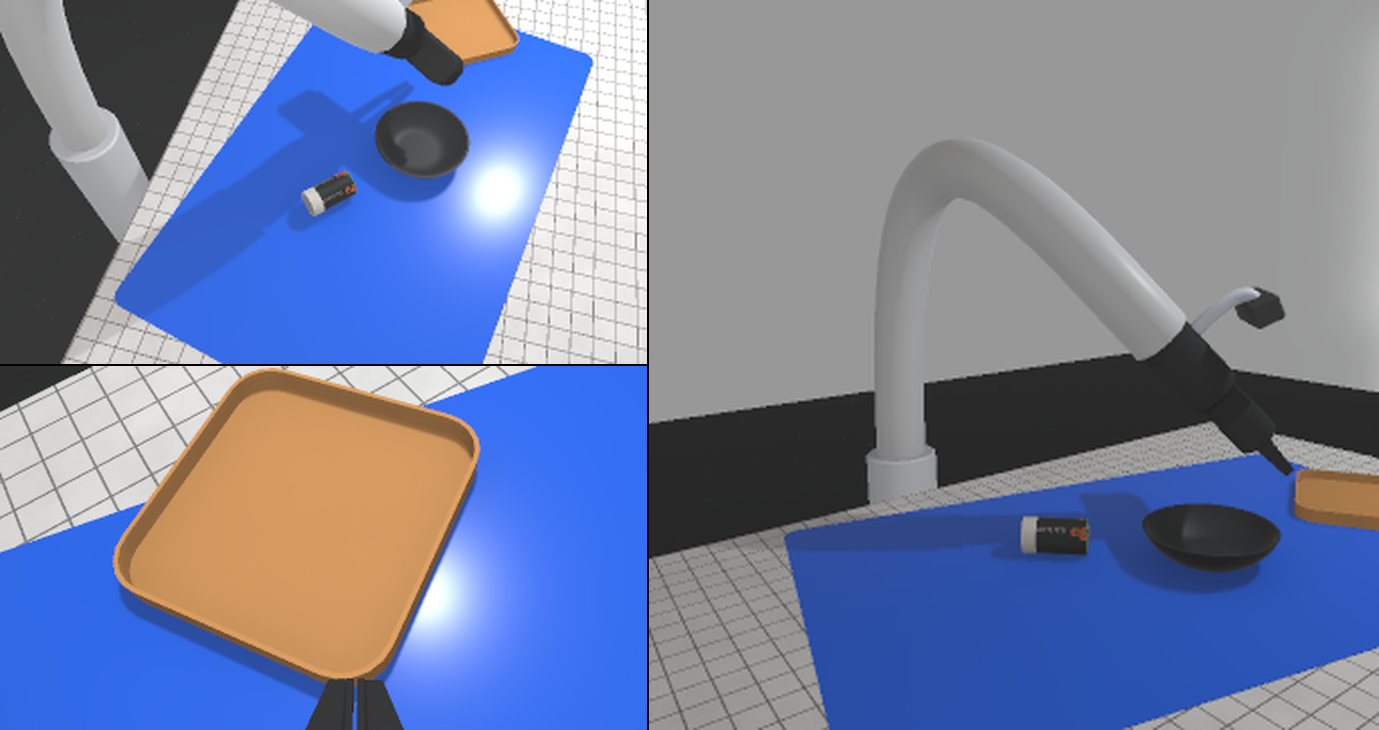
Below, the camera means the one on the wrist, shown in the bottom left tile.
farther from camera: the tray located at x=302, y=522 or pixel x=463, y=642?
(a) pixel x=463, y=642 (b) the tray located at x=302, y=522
b
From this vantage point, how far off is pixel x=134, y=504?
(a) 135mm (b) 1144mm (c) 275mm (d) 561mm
c
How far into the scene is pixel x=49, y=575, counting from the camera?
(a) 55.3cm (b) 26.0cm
b
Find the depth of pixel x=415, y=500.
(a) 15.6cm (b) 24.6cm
b
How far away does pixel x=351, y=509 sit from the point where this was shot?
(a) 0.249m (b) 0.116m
a
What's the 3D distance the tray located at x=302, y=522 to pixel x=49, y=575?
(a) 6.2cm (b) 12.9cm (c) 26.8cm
b
